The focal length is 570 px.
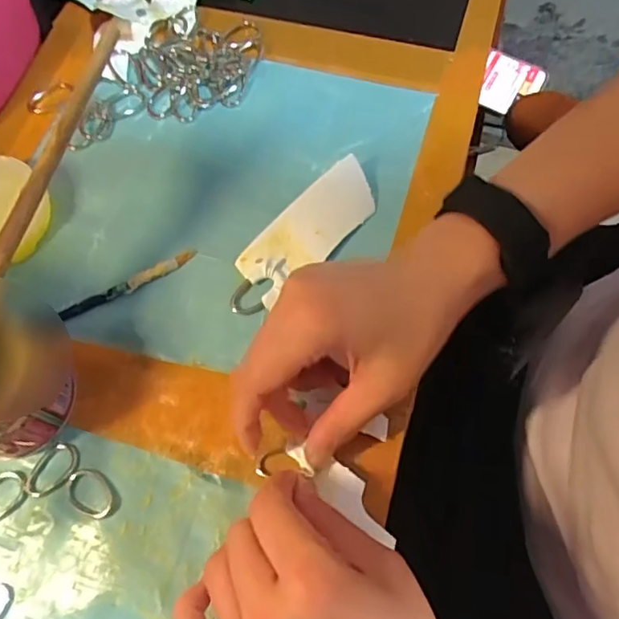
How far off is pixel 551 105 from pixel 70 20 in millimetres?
408

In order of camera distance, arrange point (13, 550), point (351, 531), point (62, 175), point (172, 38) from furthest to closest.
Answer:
point (172, 38) > point (62, 175) > point (13, 550) > point (351, 531)

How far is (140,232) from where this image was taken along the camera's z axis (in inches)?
13.97

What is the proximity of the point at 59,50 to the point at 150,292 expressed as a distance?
0.215 m

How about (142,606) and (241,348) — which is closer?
(142,606)

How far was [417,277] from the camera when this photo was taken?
268mm

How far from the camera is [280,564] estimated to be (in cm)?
22.3

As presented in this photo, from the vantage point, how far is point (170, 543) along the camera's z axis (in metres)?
0.289

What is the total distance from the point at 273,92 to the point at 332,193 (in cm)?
10.5

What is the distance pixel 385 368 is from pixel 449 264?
5.8 centimetres

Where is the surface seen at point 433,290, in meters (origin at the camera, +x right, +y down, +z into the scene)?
(0.058, -0.009, 0.265)

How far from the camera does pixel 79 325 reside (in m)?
0.331

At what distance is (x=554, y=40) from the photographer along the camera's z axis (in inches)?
44.37

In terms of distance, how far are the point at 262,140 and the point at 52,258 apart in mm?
153

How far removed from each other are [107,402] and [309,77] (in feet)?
0.842

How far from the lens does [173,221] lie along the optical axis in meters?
0.357

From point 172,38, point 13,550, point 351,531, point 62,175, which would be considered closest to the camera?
point 351,531

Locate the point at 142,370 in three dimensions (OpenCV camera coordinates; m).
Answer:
(-0.093, 0.034, 0.321)

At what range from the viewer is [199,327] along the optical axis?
33.0cm

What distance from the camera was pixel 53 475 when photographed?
0.988 ft

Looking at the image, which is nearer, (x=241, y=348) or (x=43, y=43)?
(x=241, y=348)

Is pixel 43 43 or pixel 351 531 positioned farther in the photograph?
pixel 43 43

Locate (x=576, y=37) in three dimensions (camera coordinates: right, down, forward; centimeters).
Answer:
(52.1, -53.2, 109.3)
